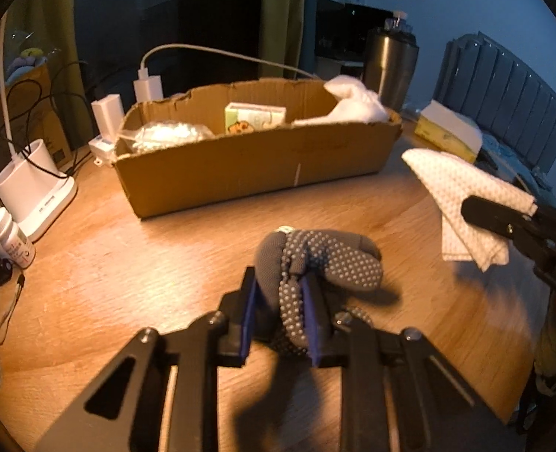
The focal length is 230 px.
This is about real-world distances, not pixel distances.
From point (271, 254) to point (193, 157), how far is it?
0.086 m

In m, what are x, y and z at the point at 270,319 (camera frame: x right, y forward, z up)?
(-0.004, 0.103, -0.045)

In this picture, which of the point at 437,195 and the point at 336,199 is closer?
the point at 437,195

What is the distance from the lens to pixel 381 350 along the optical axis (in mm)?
65

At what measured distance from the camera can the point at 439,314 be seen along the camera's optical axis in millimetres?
132

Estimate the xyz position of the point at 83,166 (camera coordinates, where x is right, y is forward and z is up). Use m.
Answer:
(-0.271, 0.224, 0.079)

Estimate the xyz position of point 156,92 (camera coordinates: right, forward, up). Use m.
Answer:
(-0.176, 0.253, 0.191)

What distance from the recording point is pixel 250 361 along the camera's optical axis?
11.4cm

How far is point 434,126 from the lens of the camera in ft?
0.920

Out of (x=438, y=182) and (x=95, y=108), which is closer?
(x=438, y=182)

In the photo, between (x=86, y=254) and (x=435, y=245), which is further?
(x=435, y=245)

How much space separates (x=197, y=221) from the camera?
0.179 m

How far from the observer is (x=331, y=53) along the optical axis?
940mm

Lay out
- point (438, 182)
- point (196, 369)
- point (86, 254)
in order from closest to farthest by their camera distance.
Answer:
point (196, 369) → point (438, 182) → point (86, 254)

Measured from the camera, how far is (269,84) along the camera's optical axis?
0.754 feet

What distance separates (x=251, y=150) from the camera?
154 mm

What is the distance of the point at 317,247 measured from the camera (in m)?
0.122

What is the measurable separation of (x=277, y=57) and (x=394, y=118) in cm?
72.8

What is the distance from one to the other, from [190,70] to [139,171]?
2.348 ft

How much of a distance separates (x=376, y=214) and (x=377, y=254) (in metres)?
0.073

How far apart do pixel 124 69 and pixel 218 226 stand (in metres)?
0.649

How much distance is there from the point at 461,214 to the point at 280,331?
0.134 metres

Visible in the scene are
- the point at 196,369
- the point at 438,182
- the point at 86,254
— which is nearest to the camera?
the point at 196,369
